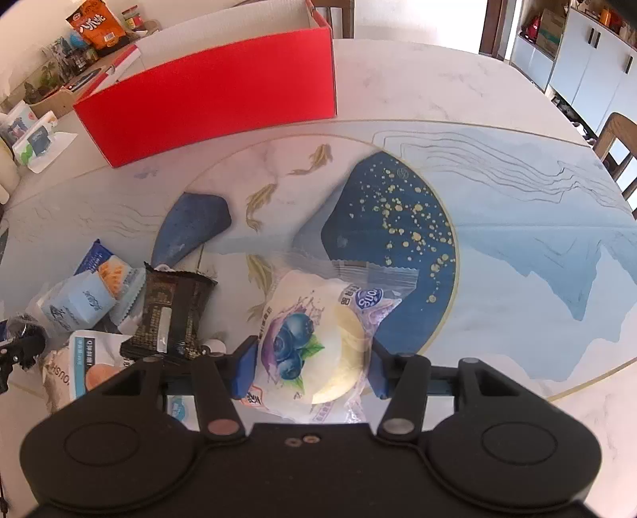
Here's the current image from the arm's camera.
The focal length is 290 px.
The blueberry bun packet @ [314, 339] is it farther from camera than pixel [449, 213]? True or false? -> false
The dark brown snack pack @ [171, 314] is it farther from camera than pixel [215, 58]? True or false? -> false
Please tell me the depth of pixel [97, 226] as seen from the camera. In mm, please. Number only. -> 253
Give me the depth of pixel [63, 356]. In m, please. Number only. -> 0.154
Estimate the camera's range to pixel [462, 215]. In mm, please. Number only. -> 217
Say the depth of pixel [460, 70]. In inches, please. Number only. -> 13.7
